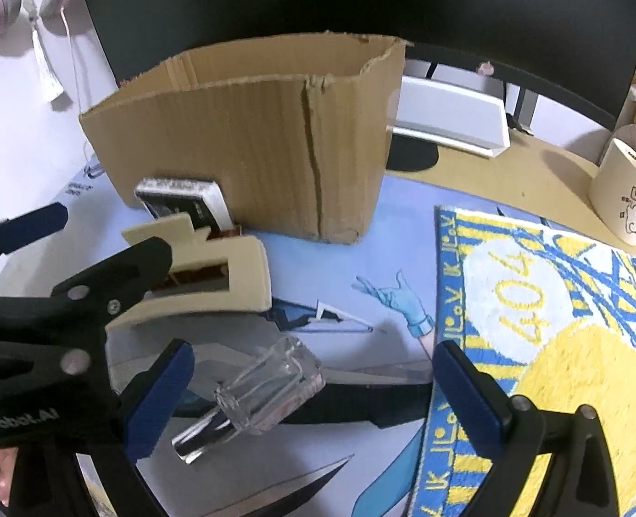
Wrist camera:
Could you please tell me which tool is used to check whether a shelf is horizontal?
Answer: A spirit level
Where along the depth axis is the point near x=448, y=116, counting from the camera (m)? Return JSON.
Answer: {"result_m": 0.229}
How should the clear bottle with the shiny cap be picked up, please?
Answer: Gently, with a light but steady grip
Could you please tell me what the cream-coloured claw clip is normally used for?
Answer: It is normally used for holding hair in place.
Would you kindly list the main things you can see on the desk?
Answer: Cardboard box, hair clip, clear bottle, small pack, patterned cloth, mug
